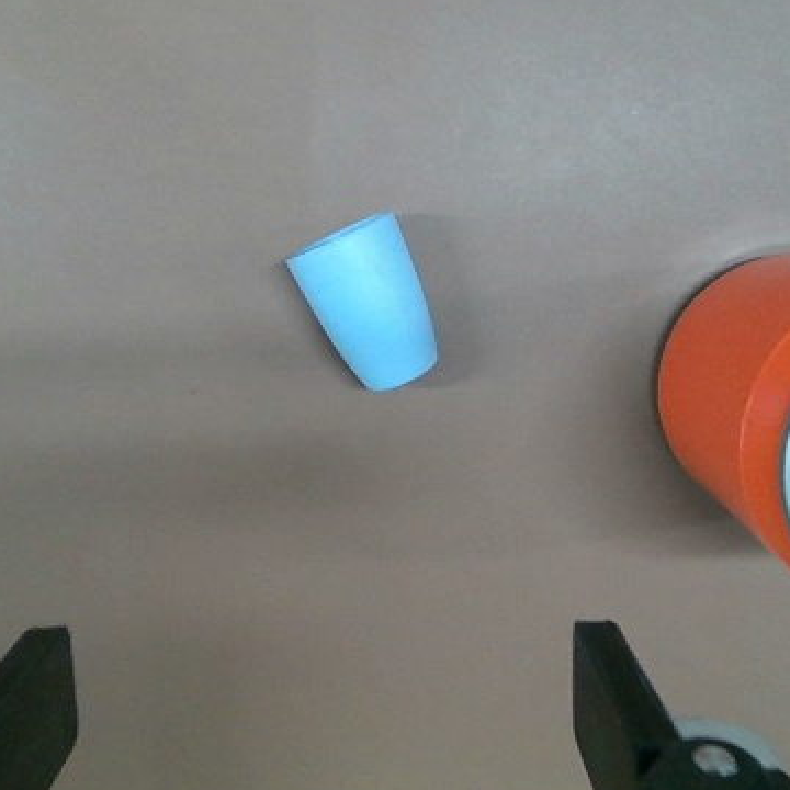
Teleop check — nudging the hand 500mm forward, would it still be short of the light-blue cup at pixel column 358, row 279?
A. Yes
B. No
B
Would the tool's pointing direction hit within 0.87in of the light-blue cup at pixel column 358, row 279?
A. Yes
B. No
B
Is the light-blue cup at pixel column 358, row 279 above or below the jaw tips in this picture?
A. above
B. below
A
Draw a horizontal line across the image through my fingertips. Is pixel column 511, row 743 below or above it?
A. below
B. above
A
